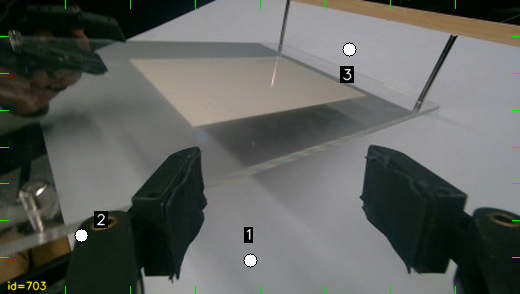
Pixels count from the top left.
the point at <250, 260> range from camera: 195 millimeters
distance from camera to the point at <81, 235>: 60 millimeters
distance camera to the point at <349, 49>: 372 millimeters
